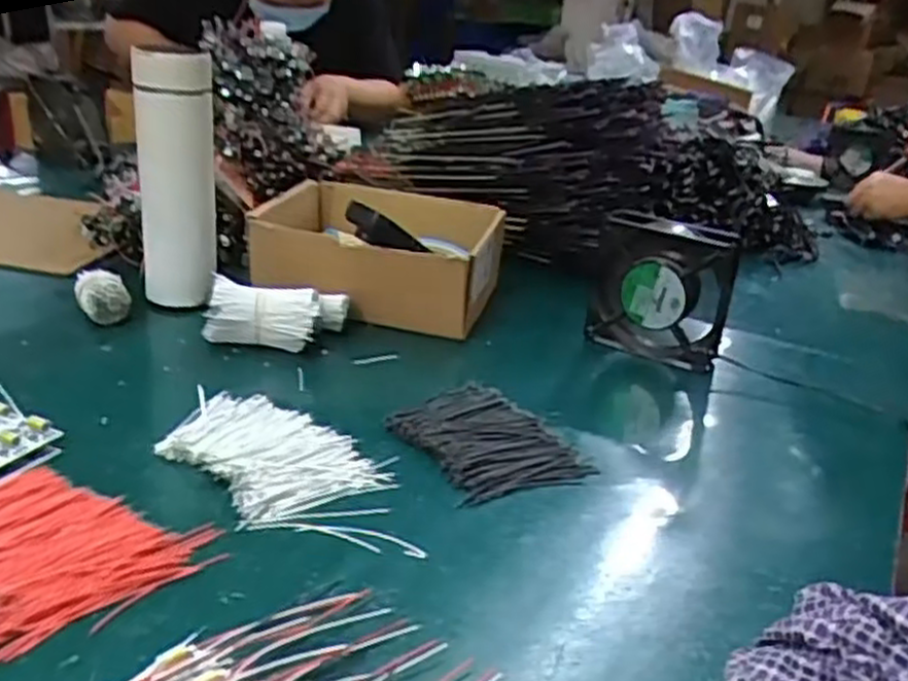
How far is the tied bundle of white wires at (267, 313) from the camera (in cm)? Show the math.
Edges: (207, 304), (343, 325)
Actual span ≈ 12.0 cm
Apparent span = sqrt((343 - 207)^2 + (325 - 304)^2) = 138 px
Focal length ≈ 820 px
Depth = focal length * actual span / apparent span = 820 * 12.0 / 138 = 71.3 cm
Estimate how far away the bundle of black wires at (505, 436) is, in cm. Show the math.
Edges: (387, 419), (598, 472)
Actual span ≈ 15.5 cm
Apparent span = sqrt((598 - 387)^2 + (472 - 419)^2) = 218 px
Depth = focal length * actual span / apparent span = 820 * 15.5 / 218 = 58.3 cm
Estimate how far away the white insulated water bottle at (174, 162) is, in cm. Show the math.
Edges: (171, 51), (179, 308)
Actual span ≈ 24.5 cm
Apparent span = sqrt((179 - 171)^2 + (308 - 51)^2) = 257 px
Depth = focal length * actual span / apparent span = 820 * 24.5 / 257 = 78.2 cm
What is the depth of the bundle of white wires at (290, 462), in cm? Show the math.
Edges: (155, 443), (426, 557)
Actual span ≈ 19.1 cm
Apparent span = sqrt((426 - 155)^2 + (557 - 443)^2) = 294 px
Depth = focal length * actual span / apparent span = 820 * 19.1 / 294 = 53.3 cm
